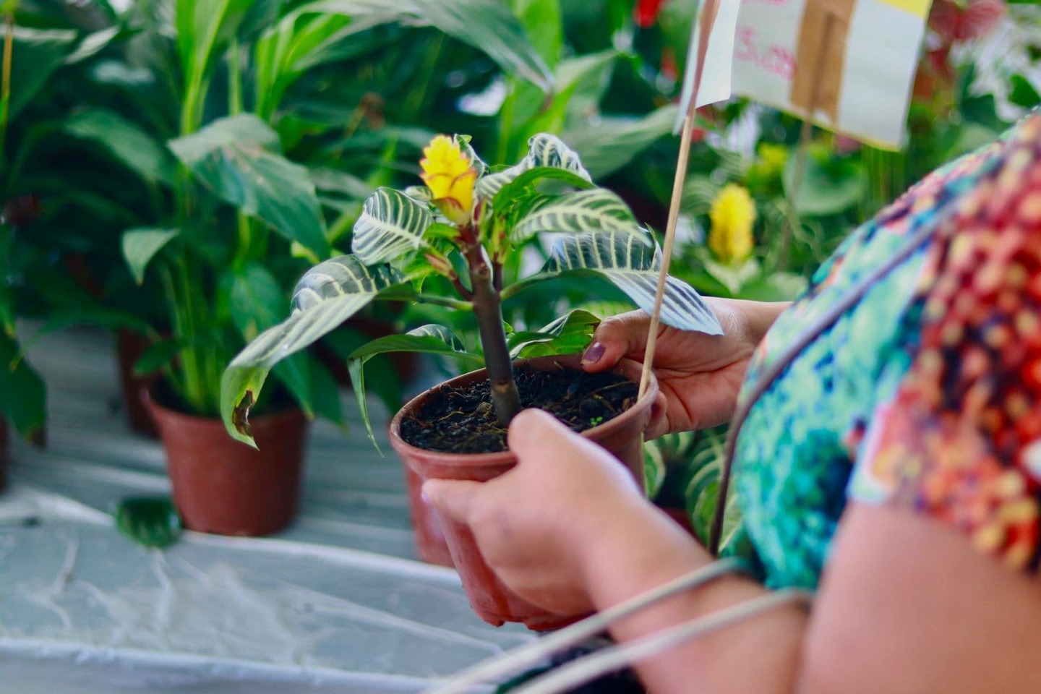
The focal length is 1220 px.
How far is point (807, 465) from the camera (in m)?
0.486
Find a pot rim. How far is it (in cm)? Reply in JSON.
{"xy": [508, 454], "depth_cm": 54.9}
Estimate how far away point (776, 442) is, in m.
0.502
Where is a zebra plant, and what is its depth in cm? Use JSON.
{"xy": [470, 263], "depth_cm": 58.3}
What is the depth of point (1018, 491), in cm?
40.3
